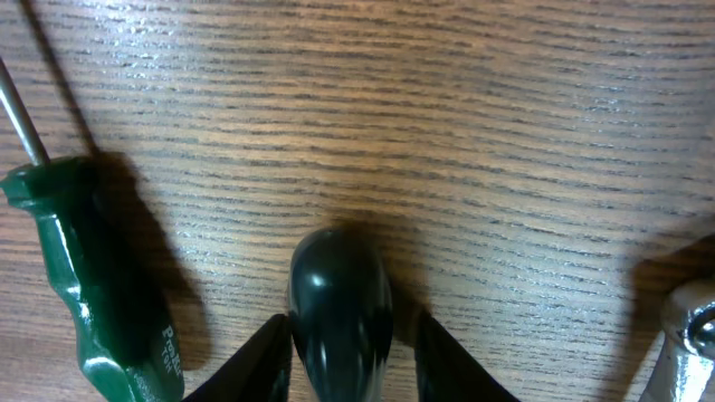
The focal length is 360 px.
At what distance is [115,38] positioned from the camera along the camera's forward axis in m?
0.072

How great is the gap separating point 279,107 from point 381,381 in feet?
0.212

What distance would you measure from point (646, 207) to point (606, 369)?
0.158 feet

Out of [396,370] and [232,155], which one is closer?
[232,155]

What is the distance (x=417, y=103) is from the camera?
0.238 ft

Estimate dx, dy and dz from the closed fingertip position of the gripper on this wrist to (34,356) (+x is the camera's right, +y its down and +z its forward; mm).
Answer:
(-98, 13, 15)

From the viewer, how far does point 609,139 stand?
0.073 meters

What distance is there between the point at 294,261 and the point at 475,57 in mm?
55

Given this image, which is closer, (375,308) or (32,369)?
(375,308)

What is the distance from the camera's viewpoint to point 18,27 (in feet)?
0.237

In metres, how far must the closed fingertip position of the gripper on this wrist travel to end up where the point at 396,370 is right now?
0.019

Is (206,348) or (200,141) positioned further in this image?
(206,348)

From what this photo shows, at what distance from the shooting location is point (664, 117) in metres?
0.071

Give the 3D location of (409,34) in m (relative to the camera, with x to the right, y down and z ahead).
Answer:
(0.010, -0.031, 0.068)

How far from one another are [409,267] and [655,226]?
5.5 cm

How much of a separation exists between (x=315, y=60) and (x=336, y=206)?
31 millimetres

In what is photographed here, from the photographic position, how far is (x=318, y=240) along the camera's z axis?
0.076 meters

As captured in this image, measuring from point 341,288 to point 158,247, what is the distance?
5.1 centimetres

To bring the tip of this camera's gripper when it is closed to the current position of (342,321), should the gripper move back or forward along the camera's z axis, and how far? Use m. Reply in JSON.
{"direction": "back", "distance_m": 0.023}

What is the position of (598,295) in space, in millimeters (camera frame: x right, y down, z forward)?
(60, 23, 88)

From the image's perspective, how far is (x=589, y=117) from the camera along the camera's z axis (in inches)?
2.83

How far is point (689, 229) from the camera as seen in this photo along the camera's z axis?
0.080 m

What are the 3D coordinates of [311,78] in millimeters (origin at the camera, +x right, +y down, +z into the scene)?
(-9, -24, 73)

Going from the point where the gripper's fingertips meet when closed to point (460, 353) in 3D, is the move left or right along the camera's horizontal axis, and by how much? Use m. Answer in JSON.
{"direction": "right", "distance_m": 0.021}

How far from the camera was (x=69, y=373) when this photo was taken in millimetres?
112
